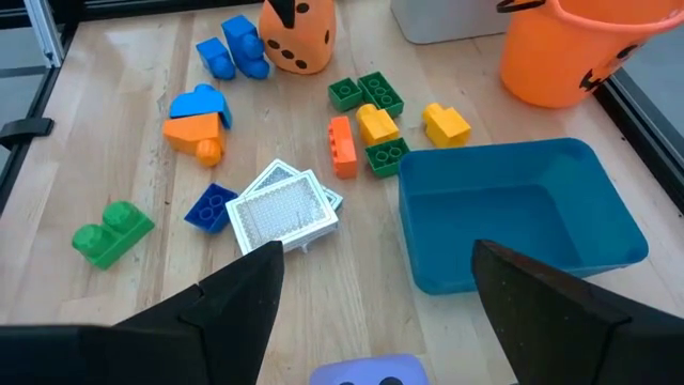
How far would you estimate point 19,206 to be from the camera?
0.376 metres

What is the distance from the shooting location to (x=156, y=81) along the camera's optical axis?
47.4 cm

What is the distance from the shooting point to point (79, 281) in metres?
0.332

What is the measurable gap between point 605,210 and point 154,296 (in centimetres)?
42.0

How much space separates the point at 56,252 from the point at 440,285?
1.245ft

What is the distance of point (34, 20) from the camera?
0.479 m

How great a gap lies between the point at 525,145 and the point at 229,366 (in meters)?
0.336

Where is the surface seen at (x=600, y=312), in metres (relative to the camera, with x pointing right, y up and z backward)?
(0.045, -0.021, -0.060)

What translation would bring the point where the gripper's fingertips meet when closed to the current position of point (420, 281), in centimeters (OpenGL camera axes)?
(5.9, -5.9, -19.8)

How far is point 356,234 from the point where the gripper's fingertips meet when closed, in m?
0.244

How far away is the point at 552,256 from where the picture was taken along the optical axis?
33.5cm

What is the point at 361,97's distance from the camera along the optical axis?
0.432 metres

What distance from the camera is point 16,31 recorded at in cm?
54.1

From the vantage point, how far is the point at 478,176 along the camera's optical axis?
1.178 ft

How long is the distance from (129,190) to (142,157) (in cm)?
4.6

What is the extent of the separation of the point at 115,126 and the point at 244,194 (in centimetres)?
22.2

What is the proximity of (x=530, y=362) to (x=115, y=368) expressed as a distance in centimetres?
8.1

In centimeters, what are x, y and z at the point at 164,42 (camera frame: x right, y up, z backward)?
(-27.2, 23.2, -52.0)

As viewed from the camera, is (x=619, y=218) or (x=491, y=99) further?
(x=491, y=99)

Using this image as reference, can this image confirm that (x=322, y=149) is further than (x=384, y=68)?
No

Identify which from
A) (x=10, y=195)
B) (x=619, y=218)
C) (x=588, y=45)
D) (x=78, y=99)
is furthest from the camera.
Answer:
(x=78, y=99)

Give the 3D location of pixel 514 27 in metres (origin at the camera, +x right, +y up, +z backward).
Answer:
(0.193, 0.189, -0.385)

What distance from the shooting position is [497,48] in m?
0.499

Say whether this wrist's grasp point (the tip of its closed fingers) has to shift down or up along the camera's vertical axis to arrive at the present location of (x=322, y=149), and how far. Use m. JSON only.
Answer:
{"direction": "up", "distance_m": 0.073}

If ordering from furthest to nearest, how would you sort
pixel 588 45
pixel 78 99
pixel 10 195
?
1. pixel 78 99
2. pixel 10 195
3. pixel 588 45

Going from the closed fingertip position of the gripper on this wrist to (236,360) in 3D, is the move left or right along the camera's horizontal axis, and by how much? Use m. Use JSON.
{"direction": "left", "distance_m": 0.033}

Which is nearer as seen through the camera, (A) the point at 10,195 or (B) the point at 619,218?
(B) the point at 619,218
